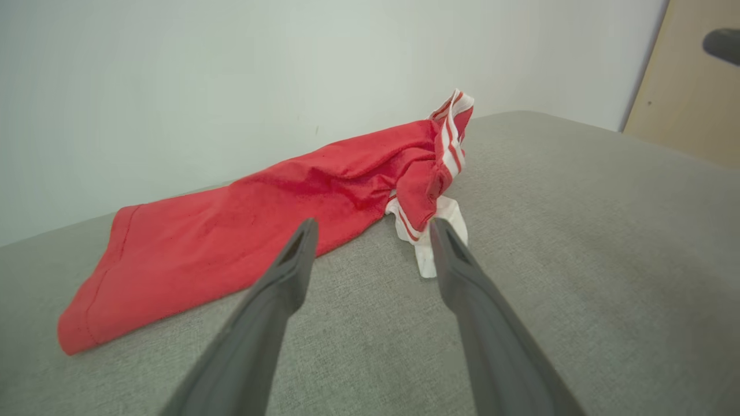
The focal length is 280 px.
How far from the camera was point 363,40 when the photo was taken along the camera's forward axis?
0.56 meters

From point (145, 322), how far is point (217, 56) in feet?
1.51

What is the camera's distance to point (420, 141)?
26.5 cm

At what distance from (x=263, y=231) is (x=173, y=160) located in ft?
1.30

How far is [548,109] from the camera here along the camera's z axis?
884 mm

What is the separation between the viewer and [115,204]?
50.2cm

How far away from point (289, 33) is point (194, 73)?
7.07 inches

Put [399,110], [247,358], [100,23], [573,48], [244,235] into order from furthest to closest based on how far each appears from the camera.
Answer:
1. [573,48]
2. [399,110]
3. [100,23]
4. [244,235]
5. [247,358]

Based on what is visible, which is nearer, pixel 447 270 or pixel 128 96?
pixel 447 270

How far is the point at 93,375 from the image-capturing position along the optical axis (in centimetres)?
17.2

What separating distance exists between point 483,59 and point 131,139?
779 millimetres

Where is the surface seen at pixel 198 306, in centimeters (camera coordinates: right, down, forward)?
(-13.3, 6.5, 21.1)

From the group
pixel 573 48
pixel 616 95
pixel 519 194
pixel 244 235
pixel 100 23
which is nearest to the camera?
pixel 244 235

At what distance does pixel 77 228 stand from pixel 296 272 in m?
0.42

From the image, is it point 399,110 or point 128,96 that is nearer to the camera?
point 128,96

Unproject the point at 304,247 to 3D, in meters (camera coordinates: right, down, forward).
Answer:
(-0.022, 0.009, 0.093)

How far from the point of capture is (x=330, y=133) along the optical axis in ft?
2.03

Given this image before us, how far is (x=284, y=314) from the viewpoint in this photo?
3.24 inches

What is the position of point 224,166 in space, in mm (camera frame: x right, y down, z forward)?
(-296, -111, 558)

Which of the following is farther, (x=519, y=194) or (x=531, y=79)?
(x=531, y=79)

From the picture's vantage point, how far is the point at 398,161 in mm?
265

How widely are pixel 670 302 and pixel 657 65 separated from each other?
1.29 metres

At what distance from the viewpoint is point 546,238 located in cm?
25.9
